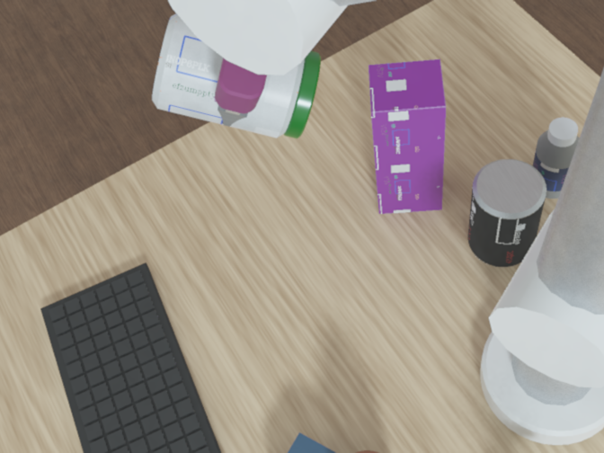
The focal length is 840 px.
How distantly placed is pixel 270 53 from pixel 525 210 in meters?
0.430

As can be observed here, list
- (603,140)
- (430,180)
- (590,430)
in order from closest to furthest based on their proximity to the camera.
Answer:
(603,140) → (590,430) → (430,180)

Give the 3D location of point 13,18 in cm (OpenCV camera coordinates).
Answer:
(-85.7, -61.9, 251.4)

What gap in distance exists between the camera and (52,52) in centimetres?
241.9

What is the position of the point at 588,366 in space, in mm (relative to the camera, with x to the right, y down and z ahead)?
(225, 110, 662)

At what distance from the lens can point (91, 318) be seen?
94.5cm

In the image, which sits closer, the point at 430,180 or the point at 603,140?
the point at 603,140

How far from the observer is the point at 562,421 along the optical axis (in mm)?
805

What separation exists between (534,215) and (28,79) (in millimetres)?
1868

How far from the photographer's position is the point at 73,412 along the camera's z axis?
0.893 meters

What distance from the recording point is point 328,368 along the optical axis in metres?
0.898

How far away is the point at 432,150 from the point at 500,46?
0.295m

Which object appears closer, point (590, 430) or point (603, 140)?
point (603, 140)

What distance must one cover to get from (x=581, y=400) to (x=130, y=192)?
57.8cm

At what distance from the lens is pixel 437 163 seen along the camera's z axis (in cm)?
90.4

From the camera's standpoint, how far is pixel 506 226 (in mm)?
859

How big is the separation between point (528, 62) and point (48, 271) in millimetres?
654

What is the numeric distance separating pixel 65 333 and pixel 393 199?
0.399 metres

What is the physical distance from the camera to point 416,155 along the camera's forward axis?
0.891m

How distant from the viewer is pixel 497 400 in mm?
824

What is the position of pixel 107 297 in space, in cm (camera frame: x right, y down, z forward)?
(-22.1, 8.0, 95.7)

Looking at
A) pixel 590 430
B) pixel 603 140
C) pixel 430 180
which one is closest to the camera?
pixel 603 140
